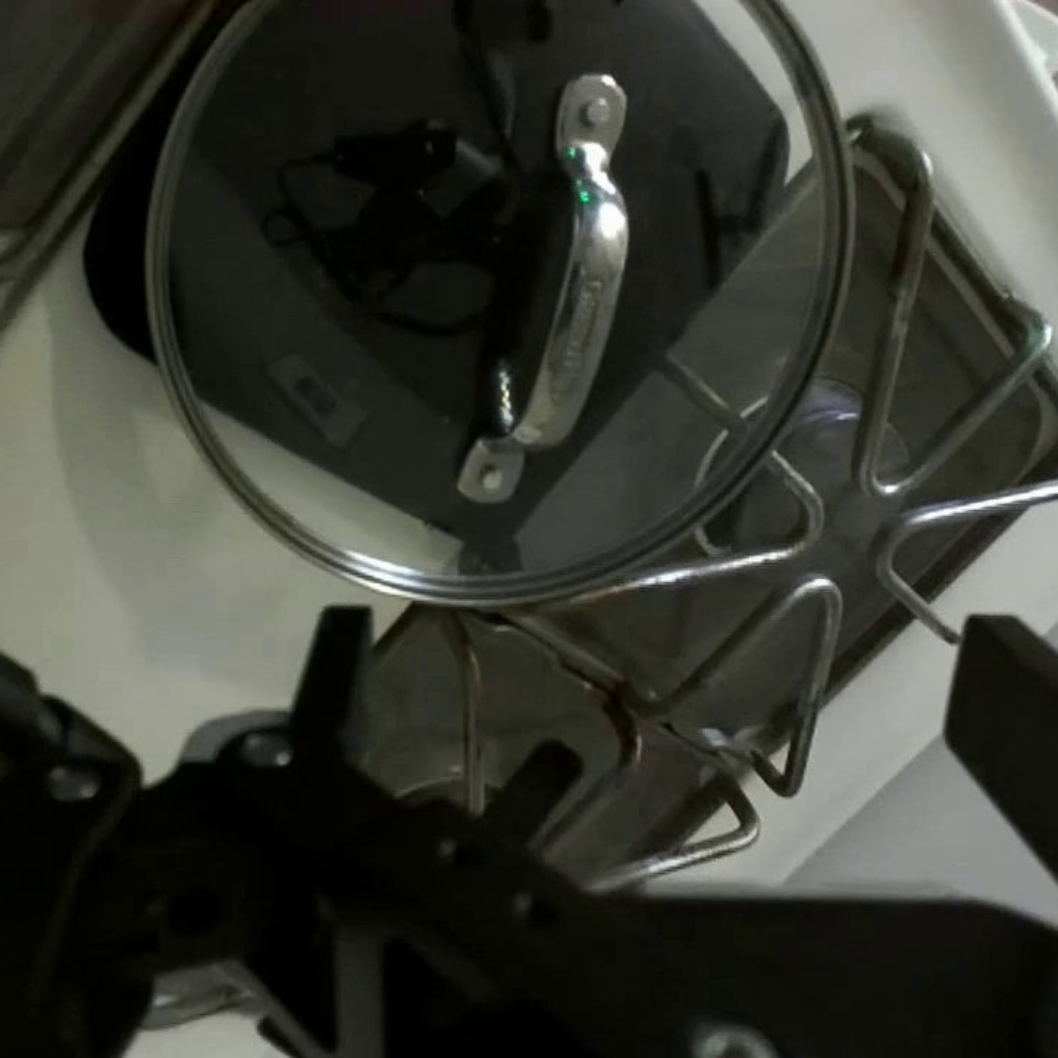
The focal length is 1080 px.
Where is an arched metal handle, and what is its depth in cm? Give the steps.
Location: (532, 391)
Opposite edges: (510, 495), (619, 88)
Apparent size = √((619 − 510)² + (495 − 88)²) = 421 px
True size ≈ 13.2 cm
Distance from the camera = focal length × true size ÷ apparent size = 1080 × 13.2 ÷ 421 = 33.9 cm
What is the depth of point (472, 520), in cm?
37.3
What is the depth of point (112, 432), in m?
0.320
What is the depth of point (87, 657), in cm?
35.7
